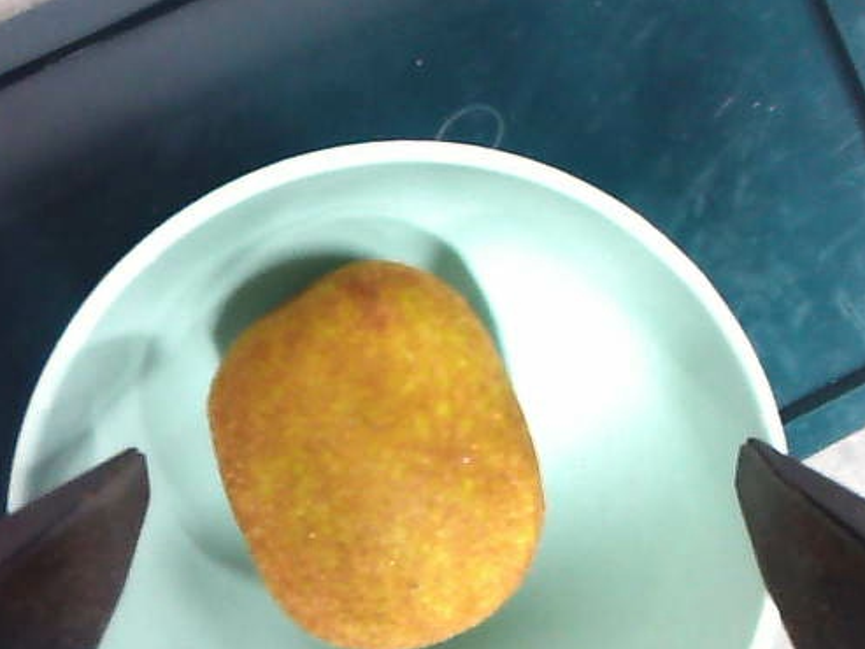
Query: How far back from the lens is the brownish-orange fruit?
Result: about 0.136 meters
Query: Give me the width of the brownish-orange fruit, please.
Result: about 0.056 meters
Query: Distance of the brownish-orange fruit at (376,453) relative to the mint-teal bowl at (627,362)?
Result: about 0.059 meters
